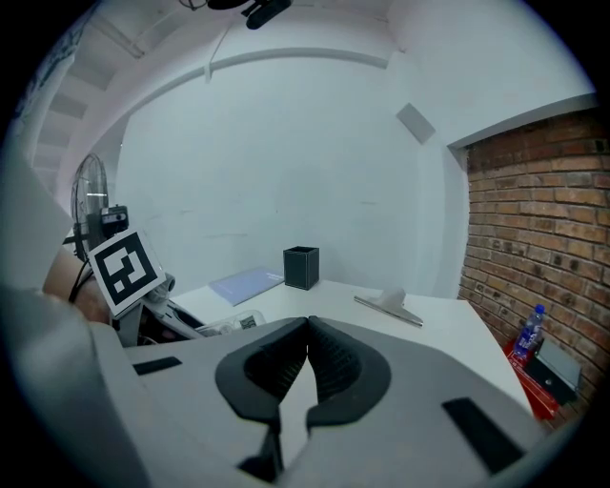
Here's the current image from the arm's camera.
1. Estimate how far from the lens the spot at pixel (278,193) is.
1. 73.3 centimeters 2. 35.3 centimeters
1. 73.3 centimeters
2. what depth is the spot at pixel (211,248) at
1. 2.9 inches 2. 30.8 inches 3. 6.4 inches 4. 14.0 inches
2. 30.8 inches
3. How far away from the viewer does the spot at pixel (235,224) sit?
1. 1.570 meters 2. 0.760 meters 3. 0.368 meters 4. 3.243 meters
2. 0.760 meters
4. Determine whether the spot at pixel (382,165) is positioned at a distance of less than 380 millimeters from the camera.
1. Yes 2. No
2. No
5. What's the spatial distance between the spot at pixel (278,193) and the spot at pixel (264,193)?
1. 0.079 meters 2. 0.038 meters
1. 0.079 meters
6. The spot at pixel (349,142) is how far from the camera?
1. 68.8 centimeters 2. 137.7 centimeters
1. 68.8 centimeters
